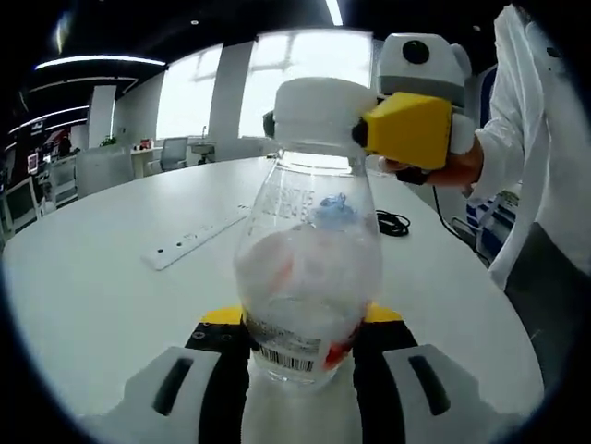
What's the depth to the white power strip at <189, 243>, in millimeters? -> Roughly 266 mm.
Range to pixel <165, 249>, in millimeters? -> Around 239 mm.
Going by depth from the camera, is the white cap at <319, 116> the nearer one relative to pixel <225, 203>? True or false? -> true
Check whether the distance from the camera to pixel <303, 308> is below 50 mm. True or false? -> false
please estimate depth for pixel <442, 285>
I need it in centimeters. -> Estimated at 23.8 cm.
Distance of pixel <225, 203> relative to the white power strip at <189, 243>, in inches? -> My estimate is 7.5 in.
